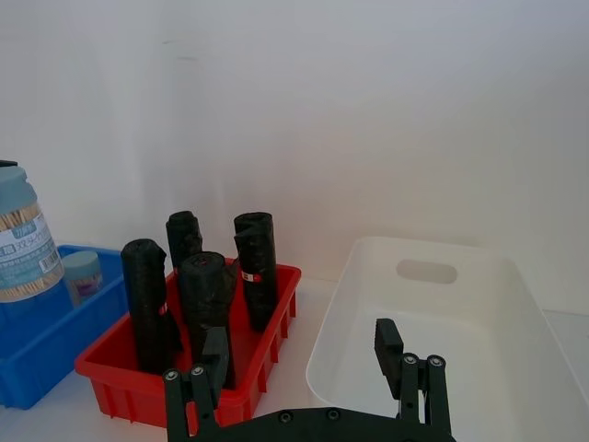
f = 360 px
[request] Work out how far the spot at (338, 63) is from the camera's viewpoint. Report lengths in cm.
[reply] From the viewpoint of this photo, the spot at (338, 63) is 49.3 cm away.
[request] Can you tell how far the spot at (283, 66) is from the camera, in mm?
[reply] From where the picture was taken, the spot at (283, 66) is about 514 mm away.
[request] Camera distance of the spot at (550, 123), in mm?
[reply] The spot at (550, 123) sits 448 mm from the camera.
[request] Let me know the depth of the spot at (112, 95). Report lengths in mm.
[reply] Looking through the camera, the spot at (112, 95) is about 605 mm away.
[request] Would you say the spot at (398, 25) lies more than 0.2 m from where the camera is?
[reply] Yes.
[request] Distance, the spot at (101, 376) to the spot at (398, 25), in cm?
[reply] A straight line from the spot at (101, 376) to the spot at (398, 25) would be 51.8 cm long.
